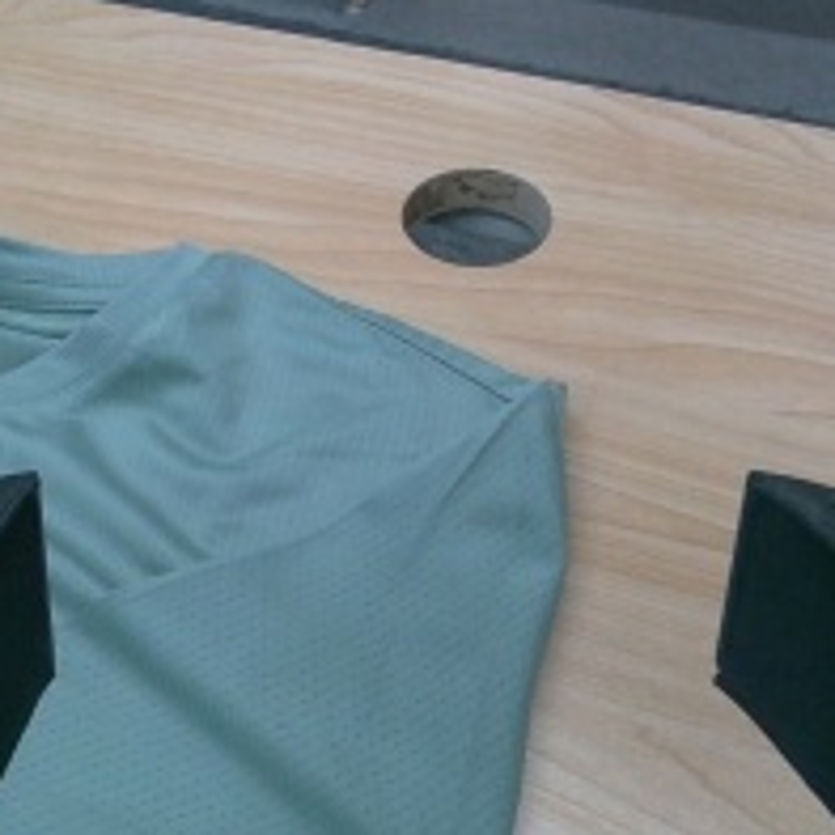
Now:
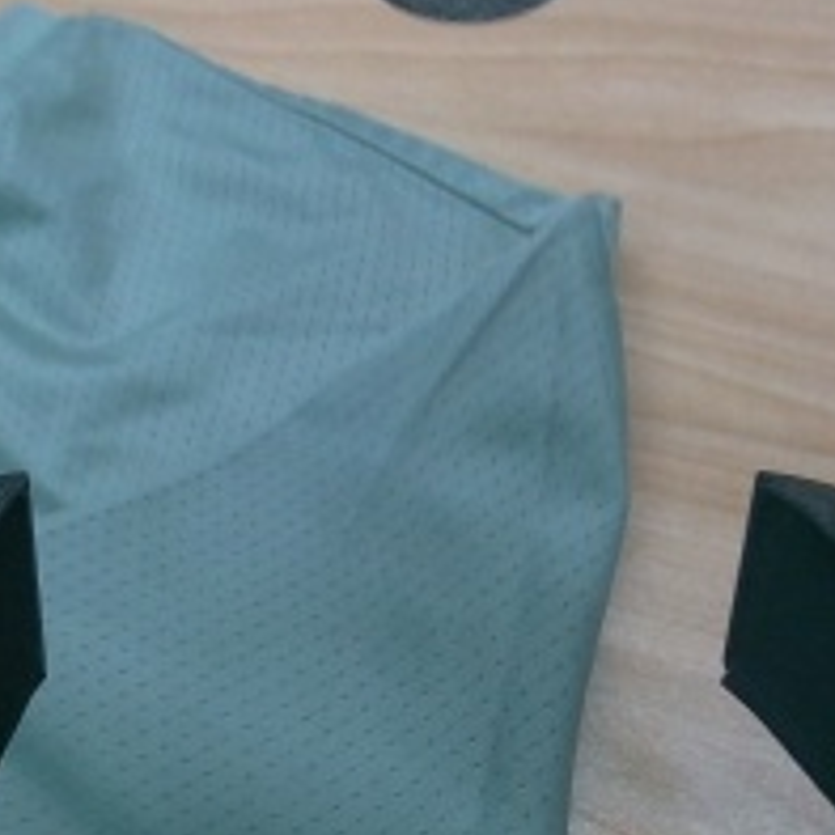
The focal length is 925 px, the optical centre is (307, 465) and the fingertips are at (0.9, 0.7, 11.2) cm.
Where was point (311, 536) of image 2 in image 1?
[369, 581]
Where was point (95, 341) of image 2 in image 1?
[229, 457]
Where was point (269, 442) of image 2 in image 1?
[342, 524]
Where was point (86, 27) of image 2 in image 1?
[226, 259]
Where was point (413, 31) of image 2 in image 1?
[437, 270]
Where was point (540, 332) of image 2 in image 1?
[514, 461]
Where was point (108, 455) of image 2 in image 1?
[238, 528]
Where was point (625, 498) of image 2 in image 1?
[565, 563]
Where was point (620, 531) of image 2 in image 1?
[561, 583]
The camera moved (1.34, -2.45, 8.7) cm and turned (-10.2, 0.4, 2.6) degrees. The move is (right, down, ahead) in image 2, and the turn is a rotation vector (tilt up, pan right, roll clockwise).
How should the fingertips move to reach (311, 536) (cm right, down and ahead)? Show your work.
Match in image 1: (369, 581)
Lens distortion: small
With the camera's turn undone = (369, 581) rotated by (10.2, -0.4, -2.6) degrees = (364, 413)
Disparity in y = 413 − 536 = -123 px
Pixels from centre = 413 − 465 = -52 px
Depth = (focal length × move down − pixels from centre × move ahead) / disparity = (925 × (-2.45) − (-52) × 8.7) / (-123) = (-2266.25 − (-452.4)) / (-123) = -1813.85 / (-123) = 14.7 cm
Right of the camera = (x − centre x) × depth / focal length = (311 − 307) × 14.7 / 925 = 0.1 cm
Down from the camera = (y − centre y) × depth / focal length = (536 − 465) × 14.7 / 925 = 1.1 cm
Offset = (right, down, depth) − fingertips = (0.1, 1.1, 14.7) − (0.9, 0.7, 11.2) = (-0.8, 0.4, 3.5) cm
Between the fingers? no
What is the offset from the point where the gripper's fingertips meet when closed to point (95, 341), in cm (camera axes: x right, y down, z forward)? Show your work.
Match in image 1: (229, 457)
Lens distortion: small
With the camera's turn undone = (229, 457) rotated by (10.2, -0.4, -2.6) degrees = (217, 294)
Disparity in x = 217 − 95 = 122 px
Pixels from centre = 217 − 307 = -90 px
Depth = (focal length × move right − pixels from centre × move ahead) / disparity = (925 × 1.34 − (-90) × 8.7) / 122 = (1239.5 − (-783)) / 122 = 2022.5 / 122 = 16.6 cm
Right of the camera = (x − centre x) × depth / focal length = (95 − 307) × 16.6 / 925 = -3.8 cm
Down from the camera = (y − centre y) × depth / focal length = (341 − 465) × 16.6 / 925 = -2.2 cm
Offset = (right, down, depth) − fingertips = (-3.8, -2.2, 16.6) − (0.9, 0.7, 11.2) = (-4.7, -2.9, 5.4) cm
Between the fingers? no
